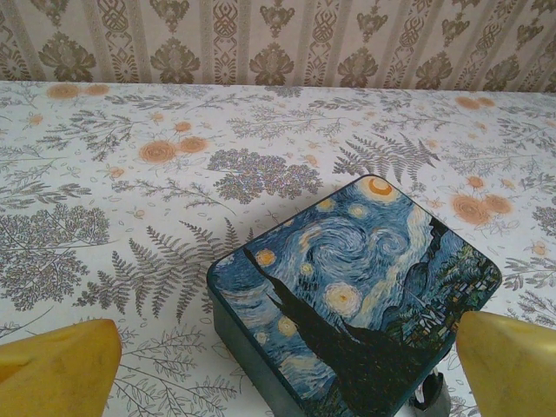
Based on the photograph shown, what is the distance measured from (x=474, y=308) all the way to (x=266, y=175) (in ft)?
0.802

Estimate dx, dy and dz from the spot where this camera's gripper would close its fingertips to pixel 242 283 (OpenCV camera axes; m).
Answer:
(-0.025, 0.011, 0.114)

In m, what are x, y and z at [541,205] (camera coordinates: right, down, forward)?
(0.320, -0.004, 0.411)

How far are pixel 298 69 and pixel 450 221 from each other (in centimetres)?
32.2

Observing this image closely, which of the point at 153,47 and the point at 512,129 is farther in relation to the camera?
the point at 512,129

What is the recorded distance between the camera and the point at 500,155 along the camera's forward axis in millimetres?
472

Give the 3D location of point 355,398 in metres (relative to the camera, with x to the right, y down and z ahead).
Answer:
(0.038, 0.097, 0.173)

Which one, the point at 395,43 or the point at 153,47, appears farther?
the point at 395,43

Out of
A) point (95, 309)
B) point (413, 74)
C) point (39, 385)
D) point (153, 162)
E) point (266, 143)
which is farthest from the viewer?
point (413, 74)

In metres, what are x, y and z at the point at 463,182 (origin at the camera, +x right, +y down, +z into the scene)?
(0.229, -0.034, 0.422)

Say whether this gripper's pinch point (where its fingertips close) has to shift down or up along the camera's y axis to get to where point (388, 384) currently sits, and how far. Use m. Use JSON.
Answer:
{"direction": "down", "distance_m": 0.059}

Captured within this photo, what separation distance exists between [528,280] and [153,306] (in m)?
0.352

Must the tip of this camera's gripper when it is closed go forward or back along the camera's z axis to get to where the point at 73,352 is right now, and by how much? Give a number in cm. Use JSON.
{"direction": "back", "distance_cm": 1.8}

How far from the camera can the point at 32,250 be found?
0.944ft

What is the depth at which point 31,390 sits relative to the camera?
6.4cm

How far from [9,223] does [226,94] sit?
0.309m

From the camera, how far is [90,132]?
400mm

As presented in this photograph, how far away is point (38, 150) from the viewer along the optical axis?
1.211 feet

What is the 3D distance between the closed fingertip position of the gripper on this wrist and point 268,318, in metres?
0.106

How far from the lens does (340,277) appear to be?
0.721ft

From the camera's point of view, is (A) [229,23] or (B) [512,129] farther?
(B) [512,129]

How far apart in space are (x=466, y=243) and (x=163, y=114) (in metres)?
0.378

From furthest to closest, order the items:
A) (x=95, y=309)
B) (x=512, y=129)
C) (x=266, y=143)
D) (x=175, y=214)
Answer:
(x=512, y=129)
(x=266, y=143)
(x=175, y=214)
(x=95, y=309)

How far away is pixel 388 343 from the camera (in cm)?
19.4

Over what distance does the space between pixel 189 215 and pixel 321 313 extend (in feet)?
0.602

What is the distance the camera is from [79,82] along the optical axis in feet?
1.584

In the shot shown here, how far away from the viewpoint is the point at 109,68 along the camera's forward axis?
1.563 ft
